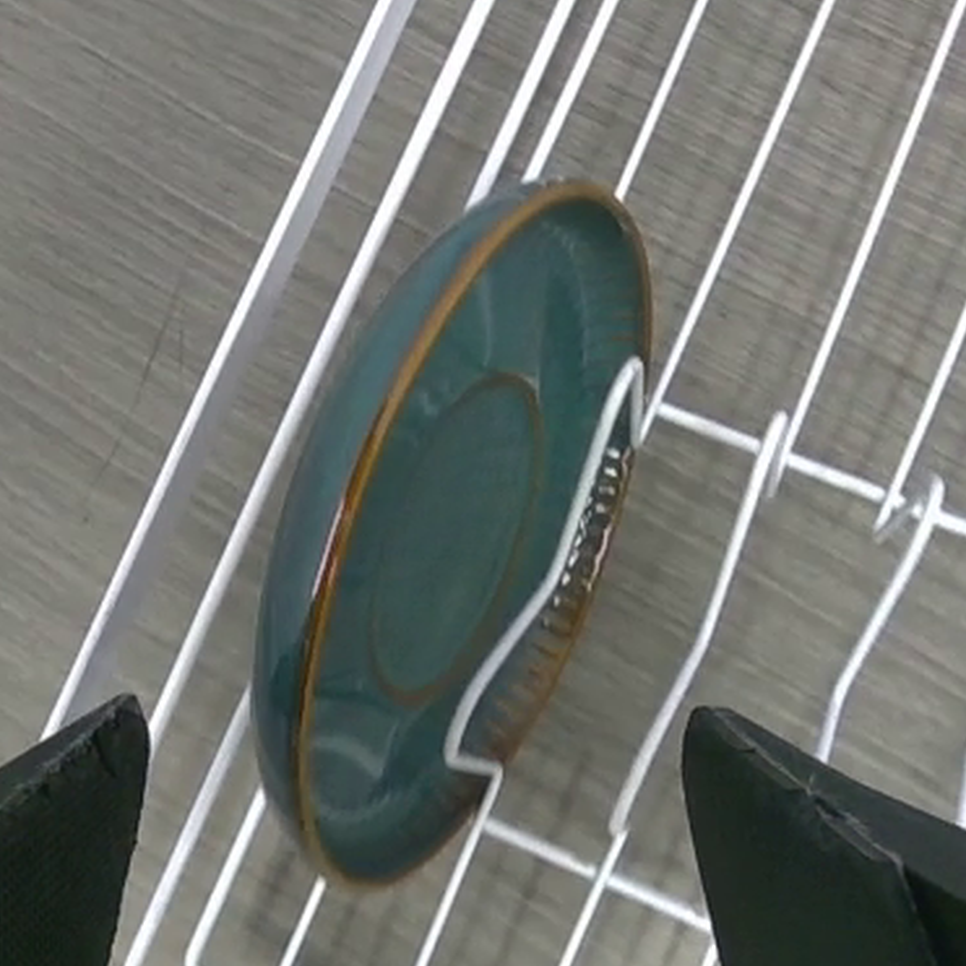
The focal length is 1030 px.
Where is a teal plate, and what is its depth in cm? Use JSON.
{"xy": [425, 522], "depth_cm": 18.7}
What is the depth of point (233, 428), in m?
0.275
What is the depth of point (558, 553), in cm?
22.5
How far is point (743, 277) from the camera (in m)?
0.268
